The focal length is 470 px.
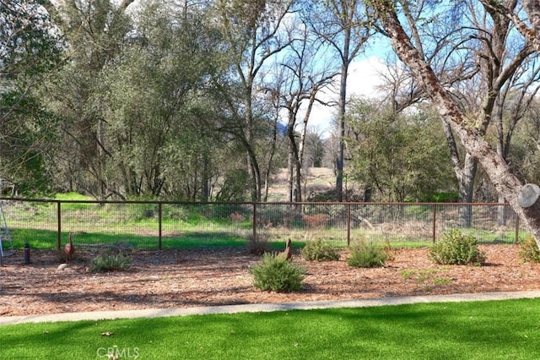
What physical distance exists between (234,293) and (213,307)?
1171 millimetres

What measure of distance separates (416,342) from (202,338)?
233 centimetres

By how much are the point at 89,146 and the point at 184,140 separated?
24.8 feet

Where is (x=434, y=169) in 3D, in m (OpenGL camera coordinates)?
(7.87, 0.51, -22.67)

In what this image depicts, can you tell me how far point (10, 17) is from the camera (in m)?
10.6

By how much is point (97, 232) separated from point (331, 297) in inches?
372

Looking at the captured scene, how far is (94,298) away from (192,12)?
58.5ft

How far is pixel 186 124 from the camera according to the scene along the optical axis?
68.7 feet

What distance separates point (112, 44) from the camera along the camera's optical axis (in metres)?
22.9

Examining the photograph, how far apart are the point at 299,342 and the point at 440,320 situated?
6.66ft

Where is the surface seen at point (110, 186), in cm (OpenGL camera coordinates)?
(-807, -32, -2402)

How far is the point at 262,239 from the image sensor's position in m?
13.7

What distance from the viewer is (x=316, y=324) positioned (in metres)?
5.75

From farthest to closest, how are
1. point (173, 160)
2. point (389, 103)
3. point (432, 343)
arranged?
point (389, 103), point (173, 160), point (432, 343)

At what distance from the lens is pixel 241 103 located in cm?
2464

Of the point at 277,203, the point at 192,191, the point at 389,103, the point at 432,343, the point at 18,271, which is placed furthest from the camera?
the point at 389,103

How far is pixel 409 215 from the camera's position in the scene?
14891 millimetres

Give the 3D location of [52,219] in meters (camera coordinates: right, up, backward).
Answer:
(-6.61, -1.19, -14.40)

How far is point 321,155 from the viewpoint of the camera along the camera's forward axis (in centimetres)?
6706

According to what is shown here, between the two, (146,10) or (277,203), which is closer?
(277,203)

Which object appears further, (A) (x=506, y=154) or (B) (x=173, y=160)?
(A) (x=506, y=154)

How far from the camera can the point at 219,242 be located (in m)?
14.5
